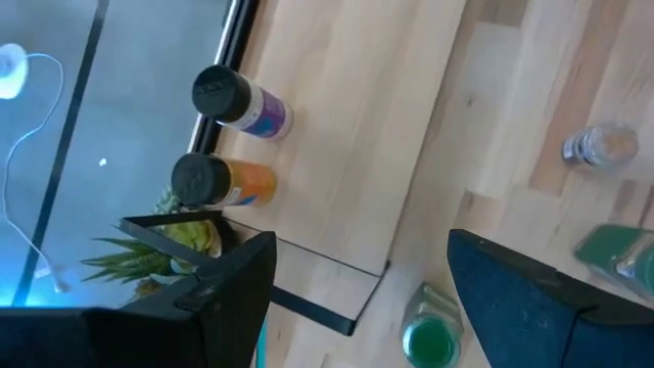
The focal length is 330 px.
<question>Measured horizontally, which side edge of the photo is a longer distance from the orange-filled jar at pixel (215, 180): right or left? Answer in JSON.</question>
<answer>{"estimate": "right"}</answer>
<question>Starting a slow upward pan at the bottom of the picture, which would a viewer see before the other: the orange-filled jar at pixel (215, 180) or the purple-labelled jar at pixel (230, 100)? Answer in JSON.</question>
<answer>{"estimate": "the orange-filled jar"}</answer>
<question>Scanning this image left to right, as in English, would you reach the orange-filled jar at pixel (215, 180) after or before the centre? Answer in JSON.</question>
<answer>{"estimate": "before"}</answer>
